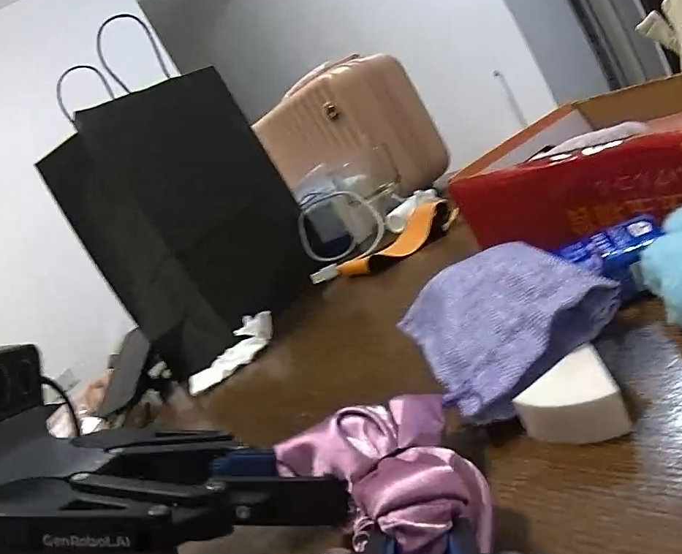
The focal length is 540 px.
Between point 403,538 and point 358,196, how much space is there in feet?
1.956

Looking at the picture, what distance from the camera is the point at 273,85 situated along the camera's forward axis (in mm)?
4031

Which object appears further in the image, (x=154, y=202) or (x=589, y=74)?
(x=589, y=74)

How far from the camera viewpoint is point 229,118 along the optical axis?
699 mm

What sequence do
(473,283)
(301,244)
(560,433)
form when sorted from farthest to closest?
(301,244)
(473,283)
(560,433)

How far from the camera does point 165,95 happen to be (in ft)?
2.050

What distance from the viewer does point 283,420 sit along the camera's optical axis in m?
0.361

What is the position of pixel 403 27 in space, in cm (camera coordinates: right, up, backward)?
(31.5, 152.0, -302.0)

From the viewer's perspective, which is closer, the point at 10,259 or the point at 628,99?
the point at 628,99

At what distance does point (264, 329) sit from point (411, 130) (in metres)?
0.406

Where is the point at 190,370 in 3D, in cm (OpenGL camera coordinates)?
(-17.9, -10.3, -62.1)

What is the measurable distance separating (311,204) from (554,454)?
0.600 m

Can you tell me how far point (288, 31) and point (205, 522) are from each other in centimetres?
393.5

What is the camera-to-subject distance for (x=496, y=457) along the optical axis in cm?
20.5

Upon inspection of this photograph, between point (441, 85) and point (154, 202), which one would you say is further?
point (441, 85)

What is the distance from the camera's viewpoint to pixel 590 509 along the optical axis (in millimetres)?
152

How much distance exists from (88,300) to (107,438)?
257.2 cm

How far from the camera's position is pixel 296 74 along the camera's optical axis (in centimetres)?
380.8

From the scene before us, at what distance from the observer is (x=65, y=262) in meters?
2.497

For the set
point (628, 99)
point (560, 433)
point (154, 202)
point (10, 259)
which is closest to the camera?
point (560, 433)

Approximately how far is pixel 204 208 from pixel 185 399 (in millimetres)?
213

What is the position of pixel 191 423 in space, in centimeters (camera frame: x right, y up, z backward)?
(-13.8, -12.6, -46.9)

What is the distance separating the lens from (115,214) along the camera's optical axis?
1.861 feet
